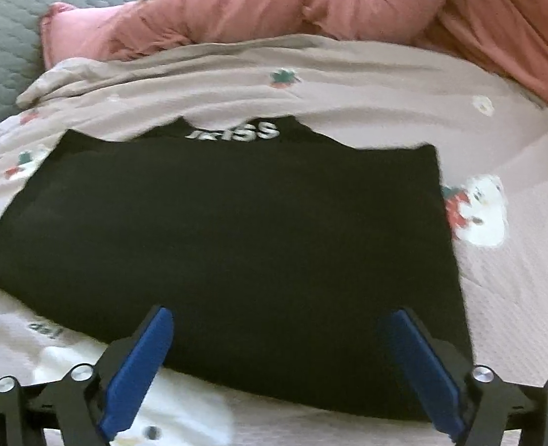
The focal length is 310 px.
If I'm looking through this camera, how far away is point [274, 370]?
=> 5.1 inches.
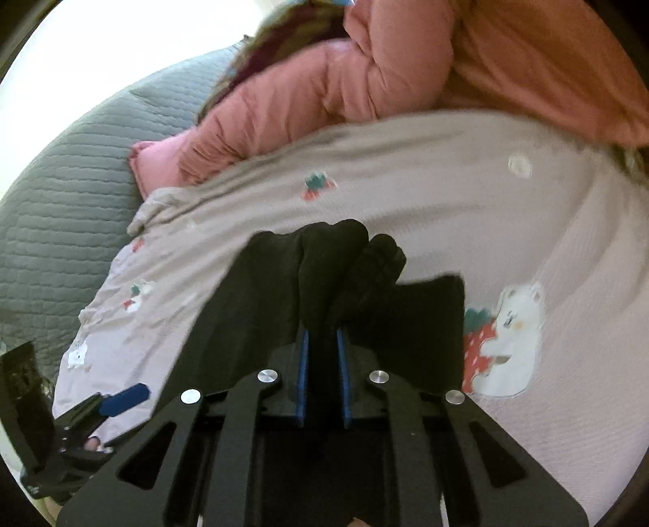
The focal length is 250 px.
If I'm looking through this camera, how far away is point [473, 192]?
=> 8.8 inches.
